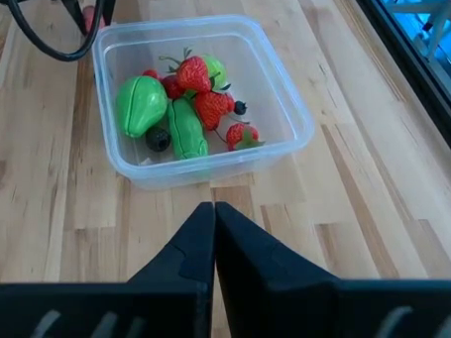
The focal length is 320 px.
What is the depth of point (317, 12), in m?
0.473
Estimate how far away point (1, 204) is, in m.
0.281
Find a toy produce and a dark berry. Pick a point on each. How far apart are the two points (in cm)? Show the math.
Toy produce: at (142, 96), depth: about 30.3 cm
Dark berry: at (157, 136), depth: about 31.5 cm
Offset across the image: about 3.9 cm
Depth offset = 31.5 - 30.3 = 1.2 cm
Total distance = sqrt(offset across the image^2 + depth offset^2) = sqrt(3.9^2 + 1.2^2) = 4.1 cm
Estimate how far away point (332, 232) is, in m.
0.296
